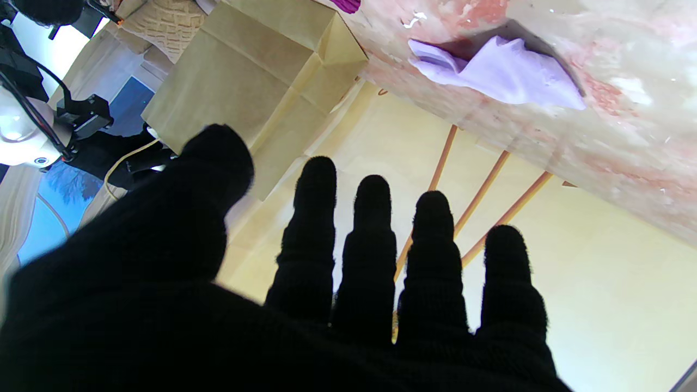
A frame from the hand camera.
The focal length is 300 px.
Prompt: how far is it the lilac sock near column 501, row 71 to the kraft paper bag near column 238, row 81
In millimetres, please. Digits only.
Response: 321

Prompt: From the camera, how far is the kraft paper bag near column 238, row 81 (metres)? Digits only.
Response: 0.396

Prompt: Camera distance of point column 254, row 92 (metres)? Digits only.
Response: 0.383

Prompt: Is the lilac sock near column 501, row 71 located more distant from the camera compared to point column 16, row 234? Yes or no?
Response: no

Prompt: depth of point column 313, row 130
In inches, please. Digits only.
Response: 18.0

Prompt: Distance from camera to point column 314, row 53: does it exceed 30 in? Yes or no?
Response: no

